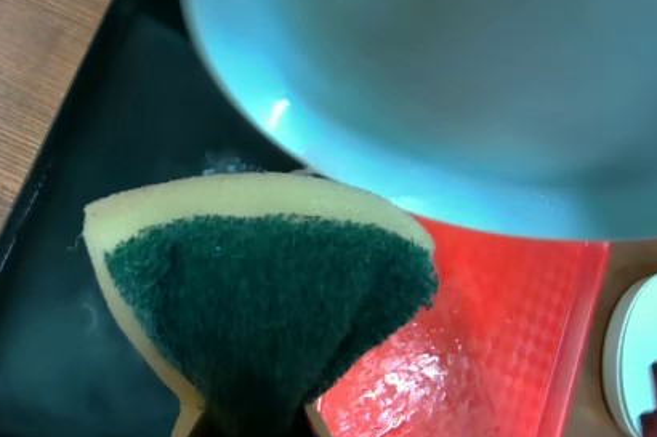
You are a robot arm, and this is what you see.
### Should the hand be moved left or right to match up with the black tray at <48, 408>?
left

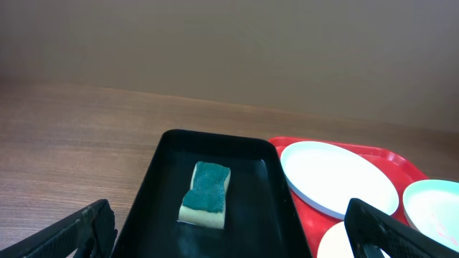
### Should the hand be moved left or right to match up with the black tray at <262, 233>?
right

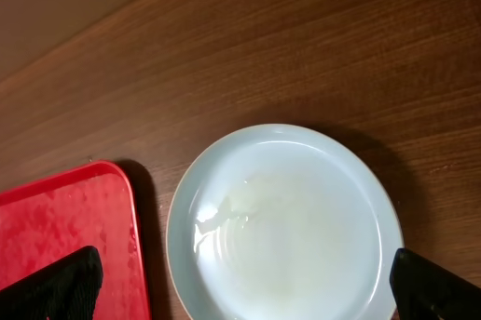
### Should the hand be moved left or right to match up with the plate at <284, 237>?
right

